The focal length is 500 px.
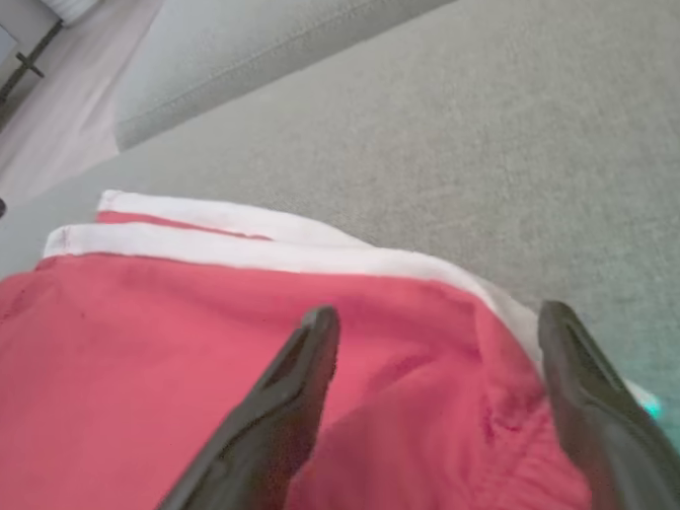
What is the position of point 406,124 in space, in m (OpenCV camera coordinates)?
(0.028, -0.055, 0.211)

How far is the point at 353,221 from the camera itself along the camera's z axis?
0.620ft

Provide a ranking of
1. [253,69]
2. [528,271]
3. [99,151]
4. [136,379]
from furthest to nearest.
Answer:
1. [99,151]
2. [253,69]
3. [136,379]
4. [528,271]

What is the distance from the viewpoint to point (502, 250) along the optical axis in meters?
0.145

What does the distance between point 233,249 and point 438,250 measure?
0.266 feet

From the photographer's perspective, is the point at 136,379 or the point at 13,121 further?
the point at 13,121

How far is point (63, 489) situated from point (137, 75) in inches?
20.74

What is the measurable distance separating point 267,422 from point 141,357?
0.123 meters

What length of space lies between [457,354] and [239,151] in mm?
194

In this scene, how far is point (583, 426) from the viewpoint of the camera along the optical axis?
72mm

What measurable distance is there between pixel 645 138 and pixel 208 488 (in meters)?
0.148

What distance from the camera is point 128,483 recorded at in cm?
14.9

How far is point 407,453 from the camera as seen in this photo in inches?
4.41

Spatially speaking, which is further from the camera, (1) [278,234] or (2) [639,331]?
(1) [278,234]

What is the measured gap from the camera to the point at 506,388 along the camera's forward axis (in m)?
0.105

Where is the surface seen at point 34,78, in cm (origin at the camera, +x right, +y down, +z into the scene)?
(-154.5, -90.1, 286.9)

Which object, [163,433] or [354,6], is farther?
[354,6]

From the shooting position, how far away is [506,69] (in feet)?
0.658

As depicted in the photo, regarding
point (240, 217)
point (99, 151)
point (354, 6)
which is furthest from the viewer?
point (99, 151)

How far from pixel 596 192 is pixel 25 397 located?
0.217 meters

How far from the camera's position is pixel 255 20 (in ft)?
1.641

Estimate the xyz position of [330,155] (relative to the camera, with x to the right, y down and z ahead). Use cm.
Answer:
(-0.3, -4.4, 22.6)

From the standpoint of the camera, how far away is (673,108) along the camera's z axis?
0.142 metres
